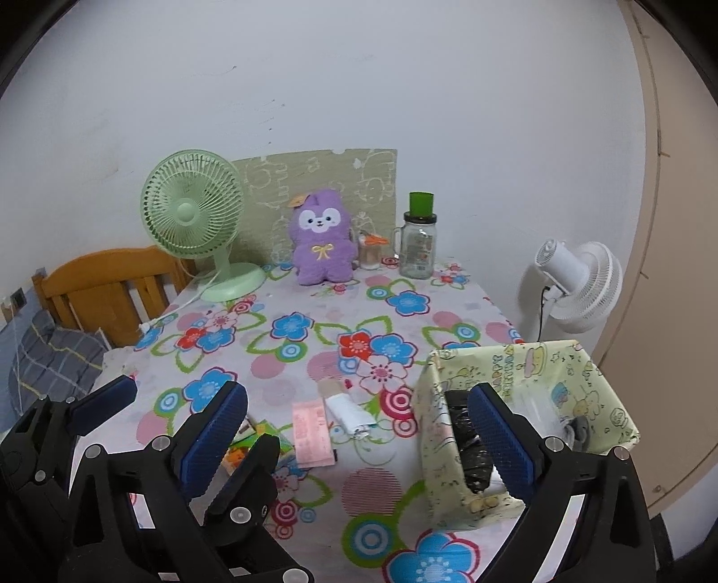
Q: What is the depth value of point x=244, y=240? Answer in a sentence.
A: Looking through the camera, point x=244, y=240 is about 668 millimetres away.
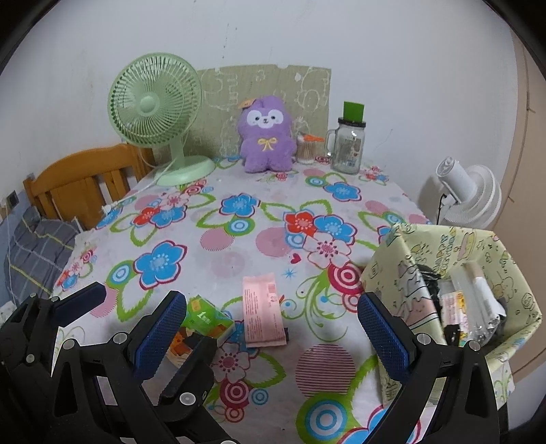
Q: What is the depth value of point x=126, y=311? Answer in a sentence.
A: Looking through the camera, point x=126, y=311 is about 203 millimetres away.
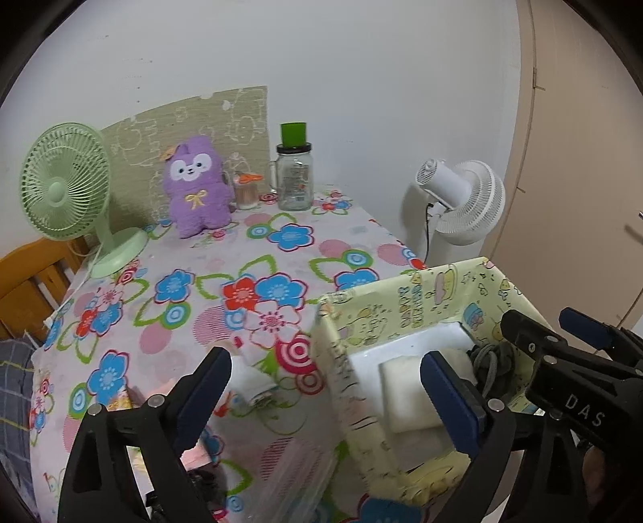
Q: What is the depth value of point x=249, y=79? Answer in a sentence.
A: Looking through the camera, point x=249, y=79 is about 401 millimetres away.
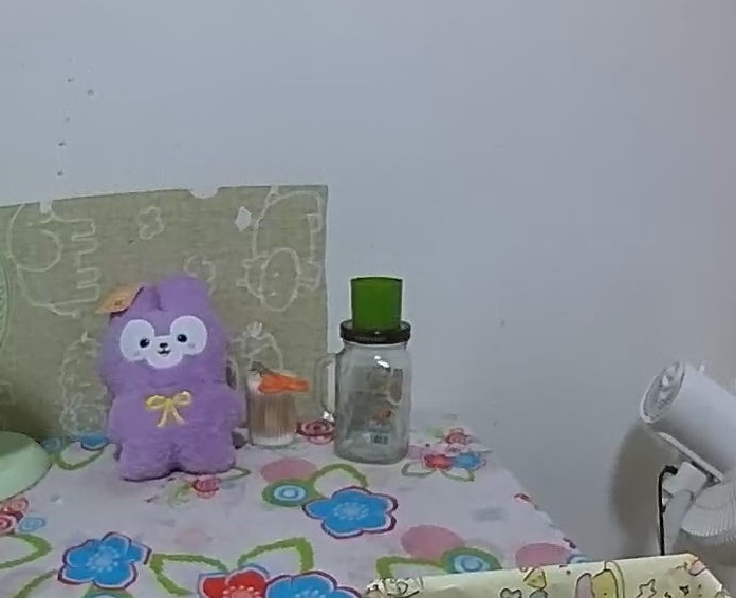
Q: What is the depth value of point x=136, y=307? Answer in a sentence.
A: Looking through the camera, point x=136, y=307 is about 667 millimetres away.
